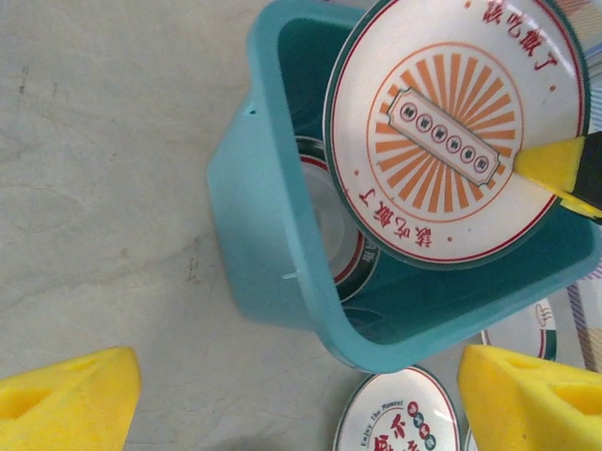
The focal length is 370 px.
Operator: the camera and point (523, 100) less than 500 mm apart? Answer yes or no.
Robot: Yes
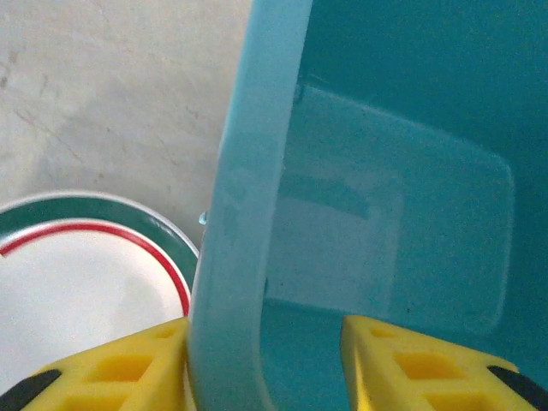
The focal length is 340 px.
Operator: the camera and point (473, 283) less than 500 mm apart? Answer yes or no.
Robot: Yes
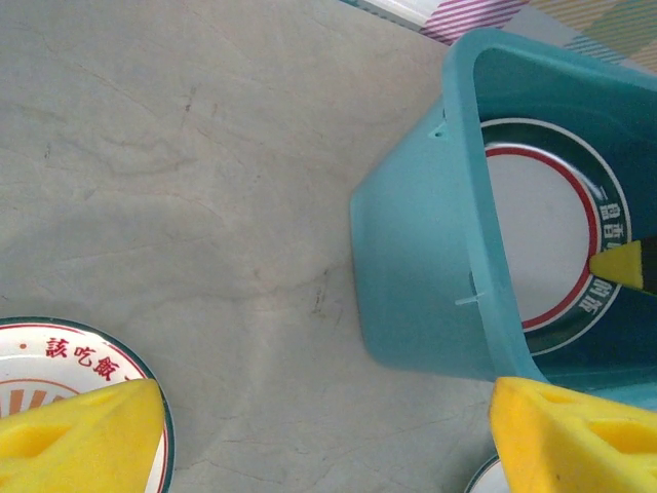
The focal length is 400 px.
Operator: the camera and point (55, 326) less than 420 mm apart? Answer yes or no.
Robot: Yes
